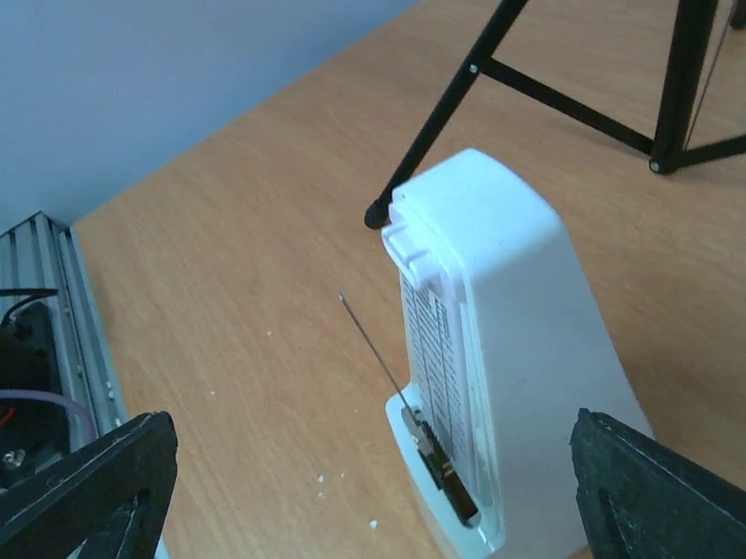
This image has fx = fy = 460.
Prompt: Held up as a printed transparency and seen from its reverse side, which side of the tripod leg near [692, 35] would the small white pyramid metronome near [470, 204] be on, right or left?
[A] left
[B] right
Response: [B]

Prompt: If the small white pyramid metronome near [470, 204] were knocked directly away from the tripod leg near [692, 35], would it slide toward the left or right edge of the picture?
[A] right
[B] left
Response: [B]

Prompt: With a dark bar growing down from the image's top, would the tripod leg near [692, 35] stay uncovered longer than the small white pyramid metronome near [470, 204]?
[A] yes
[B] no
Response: [B]

